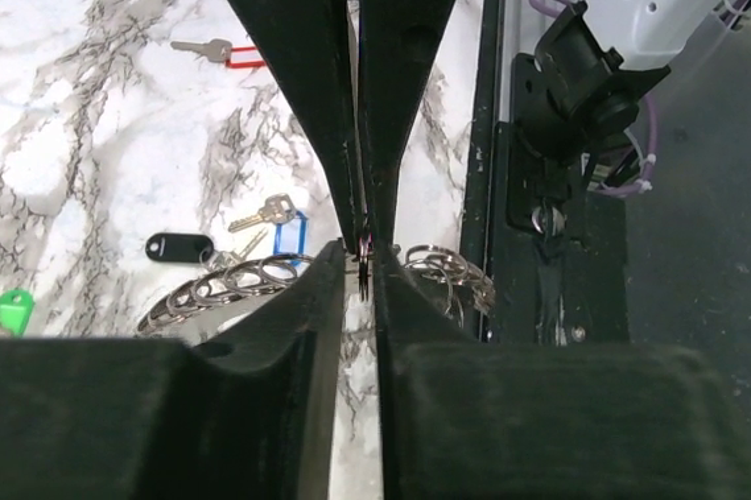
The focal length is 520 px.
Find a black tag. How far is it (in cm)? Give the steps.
Pixel: (164, 247)
Endpoints: (145, 248), (213, 248)
Span in pixels = 213 - 145 = 68 px
Physical span ≈ 4.8 cm
Depth = focal length × physical span / span in pixels = 520 × 4.8 / 68 = 36.7 cm
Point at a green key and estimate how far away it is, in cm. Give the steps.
Pixel: (15, 306)
Endpoints: (7, 327), (20, 290)
Span in pixels = √((20 - 7)² + (327 - 290)²) = 39 px
Physical span ≈ 2.5 cm
Depth = focal length × physical span / span in pixels = 520 × 2.5 / 39 = 33.3 cm
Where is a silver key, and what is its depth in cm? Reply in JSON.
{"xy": [279, 210], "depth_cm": 40.9}
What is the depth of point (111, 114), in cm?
41.8
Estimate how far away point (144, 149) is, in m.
0.41
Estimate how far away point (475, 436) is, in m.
0.03
